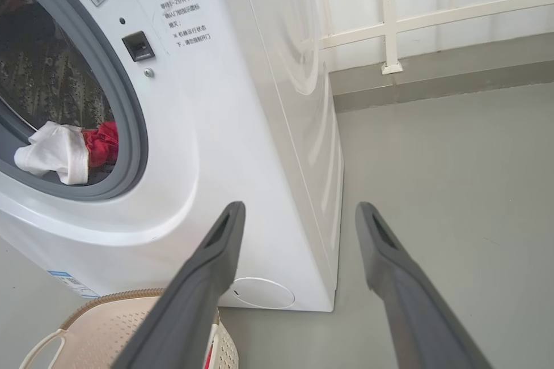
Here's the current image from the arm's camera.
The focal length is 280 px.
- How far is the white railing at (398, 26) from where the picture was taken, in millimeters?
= 991
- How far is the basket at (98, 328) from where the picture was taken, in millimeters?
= 490
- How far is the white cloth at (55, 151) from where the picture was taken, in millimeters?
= 396
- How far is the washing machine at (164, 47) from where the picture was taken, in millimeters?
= 237
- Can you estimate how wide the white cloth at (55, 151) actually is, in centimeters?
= 8.3
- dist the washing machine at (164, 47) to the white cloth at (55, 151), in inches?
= 11.3
